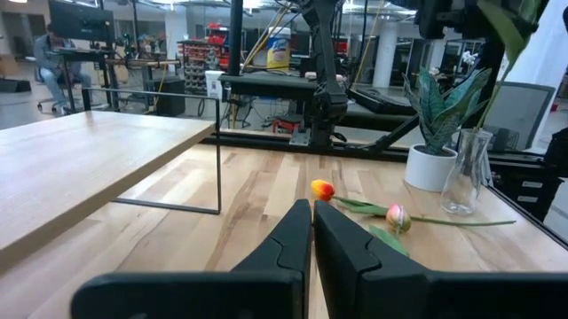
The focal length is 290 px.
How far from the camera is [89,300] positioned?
35 mm

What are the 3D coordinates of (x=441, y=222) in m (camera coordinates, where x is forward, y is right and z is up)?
(0.499, 0.271, -0.106)

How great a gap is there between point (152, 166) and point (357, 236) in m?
0.243

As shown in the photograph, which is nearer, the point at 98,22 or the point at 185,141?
the point at 185,141

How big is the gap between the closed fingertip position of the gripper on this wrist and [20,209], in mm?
189

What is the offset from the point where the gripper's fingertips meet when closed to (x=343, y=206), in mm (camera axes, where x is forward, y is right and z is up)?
(421, 94, -64)

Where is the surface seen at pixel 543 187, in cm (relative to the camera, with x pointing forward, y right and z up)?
(78.5, 71.1, -7.0)

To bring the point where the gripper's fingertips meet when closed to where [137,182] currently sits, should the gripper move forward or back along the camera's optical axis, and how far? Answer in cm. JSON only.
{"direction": "forward", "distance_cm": 13.7}

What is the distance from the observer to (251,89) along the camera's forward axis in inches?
43.63

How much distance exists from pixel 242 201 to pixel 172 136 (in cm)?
20.4

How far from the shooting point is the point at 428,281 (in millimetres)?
36

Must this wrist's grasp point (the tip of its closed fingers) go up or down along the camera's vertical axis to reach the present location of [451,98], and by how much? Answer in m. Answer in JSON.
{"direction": "up", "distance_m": 0.153}

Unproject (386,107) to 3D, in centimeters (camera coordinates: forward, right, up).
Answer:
(102.7, 35.8, 19.5)

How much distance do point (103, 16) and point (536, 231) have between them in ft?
11.956

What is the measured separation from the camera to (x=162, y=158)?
286mm

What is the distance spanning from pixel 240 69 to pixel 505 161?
36.82 inches

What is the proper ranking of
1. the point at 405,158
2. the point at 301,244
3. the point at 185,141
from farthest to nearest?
the point at 405,158 → the point at 185,141 → the point at 301,244

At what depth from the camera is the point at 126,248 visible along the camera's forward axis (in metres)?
0.378

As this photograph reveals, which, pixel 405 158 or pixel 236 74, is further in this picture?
pixel 236 74

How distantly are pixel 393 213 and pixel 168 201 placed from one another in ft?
1.255

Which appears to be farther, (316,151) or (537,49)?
(537,49)

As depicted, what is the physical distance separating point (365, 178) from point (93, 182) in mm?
538

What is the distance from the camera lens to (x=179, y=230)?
1.377 ft

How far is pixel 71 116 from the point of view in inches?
15.38

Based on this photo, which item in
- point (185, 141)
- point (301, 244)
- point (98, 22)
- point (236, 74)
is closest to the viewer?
point (301, 244)

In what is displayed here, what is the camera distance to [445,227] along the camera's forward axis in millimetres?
490

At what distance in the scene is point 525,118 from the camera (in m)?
1.945
